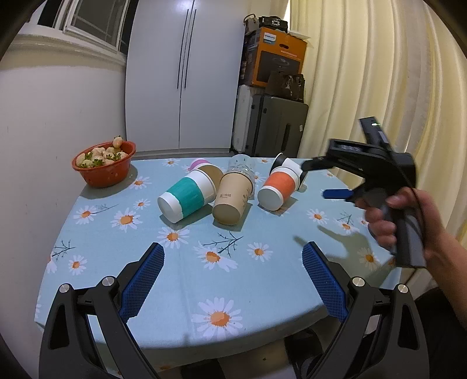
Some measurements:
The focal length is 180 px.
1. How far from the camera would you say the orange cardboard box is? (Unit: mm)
1041 millimetres
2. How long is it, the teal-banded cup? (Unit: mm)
107 millimetres
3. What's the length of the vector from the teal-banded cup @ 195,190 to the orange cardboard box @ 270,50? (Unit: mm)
1374 millimetres
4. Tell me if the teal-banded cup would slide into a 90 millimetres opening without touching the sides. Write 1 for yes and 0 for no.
1
